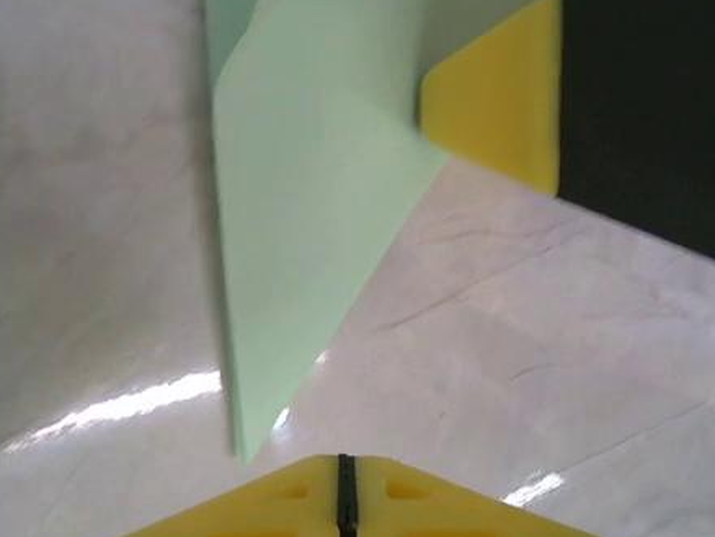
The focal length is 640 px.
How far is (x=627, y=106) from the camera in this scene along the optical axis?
4.12 inches

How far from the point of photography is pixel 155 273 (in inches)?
4.56

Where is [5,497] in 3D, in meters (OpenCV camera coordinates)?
(-0.060, 0.039, 0.109)

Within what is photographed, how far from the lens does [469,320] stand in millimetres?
166

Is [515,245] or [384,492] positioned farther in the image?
[515,245]

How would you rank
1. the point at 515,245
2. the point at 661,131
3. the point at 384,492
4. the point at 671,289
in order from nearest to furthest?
the point at 384,492 < the point at 661,131 < the point at 515,245 < the point at 671,289

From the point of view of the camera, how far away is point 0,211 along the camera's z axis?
3.90 inches

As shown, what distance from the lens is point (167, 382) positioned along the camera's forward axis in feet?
0.40

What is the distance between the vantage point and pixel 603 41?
0.342 ft

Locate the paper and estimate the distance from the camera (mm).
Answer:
[319,180], 132 mm

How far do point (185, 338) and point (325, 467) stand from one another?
0.161 feet

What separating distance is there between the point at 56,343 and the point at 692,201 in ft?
0.35

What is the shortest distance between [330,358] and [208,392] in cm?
2.9

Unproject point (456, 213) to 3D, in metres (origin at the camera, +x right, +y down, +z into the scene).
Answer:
(0.024, -0.013, 0.156)

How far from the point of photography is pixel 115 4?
0.10 meters

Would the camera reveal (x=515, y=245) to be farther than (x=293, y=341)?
Yes

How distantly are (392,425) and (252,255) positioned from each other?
2.34 inches

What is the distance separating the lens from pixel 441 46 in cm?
14.3
